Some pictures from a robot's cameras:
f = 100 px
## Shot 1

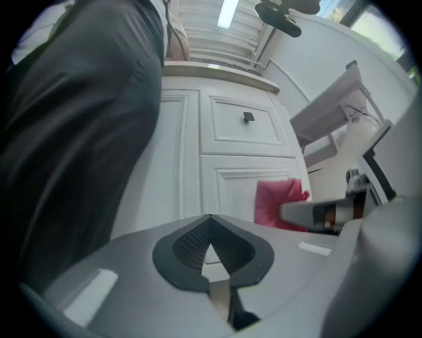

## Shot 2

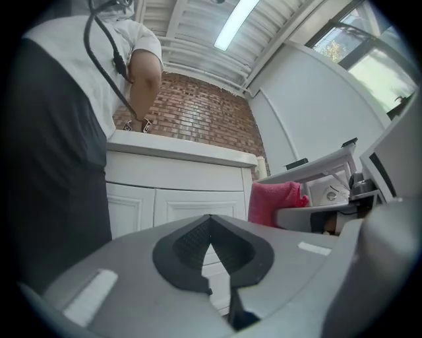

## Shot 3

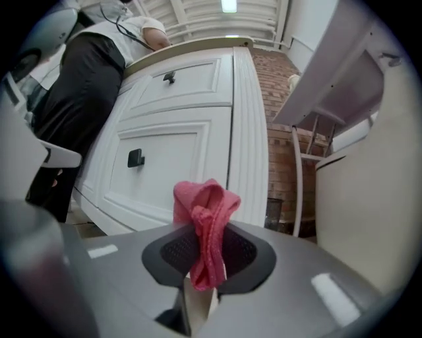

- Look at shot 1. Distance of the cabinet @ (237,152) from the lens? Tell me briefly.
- The cabinet @ (237,152) lies at roughly 228 mm from the camera.
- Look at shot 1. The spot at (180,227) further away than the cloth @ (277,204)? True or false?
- False
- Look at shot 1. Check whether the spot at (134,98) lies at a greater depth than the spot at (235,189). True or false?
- False
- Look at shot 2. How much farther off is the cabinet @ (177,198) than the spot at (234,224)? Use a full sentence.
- Along the optical axis, the cabinet @ (177,198) lies beyond the spot at (234,224) by 185 mm.
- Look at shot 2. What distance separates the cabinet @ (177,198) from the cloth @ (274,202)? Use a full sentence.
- The 3D distance between the cabinet @ (177,198) and the cloth @ (274,202) comes to 237 mm.
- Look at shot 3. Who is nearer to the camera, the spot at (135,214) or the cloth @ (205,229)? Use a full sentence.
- Between the spot at (135,214) and the cloth @ (205,229), the one closer to the camera is the cloth @ (205,229).
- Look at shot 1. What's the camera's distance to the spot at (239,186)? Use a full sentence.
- The distance from the camera to the spot at (239,186) comes out to 207 mm.
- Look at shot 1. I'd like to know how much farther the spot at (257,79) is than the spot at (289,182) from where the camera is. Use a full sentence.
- The additional distance from the camera to the spot at (257,79), beyond the spot at (289,182), is 171 mm.
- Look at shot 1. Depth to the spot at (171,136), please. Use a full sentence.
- The z-distance from the camera to the spot at (171,136) is 214 mm.
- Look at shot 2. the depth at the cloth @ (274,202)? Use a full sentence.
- The distance from the camera to the cloth @ (274,202) is 116 mm.
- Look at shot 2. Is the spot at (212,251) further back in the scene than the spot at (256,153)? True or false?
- False
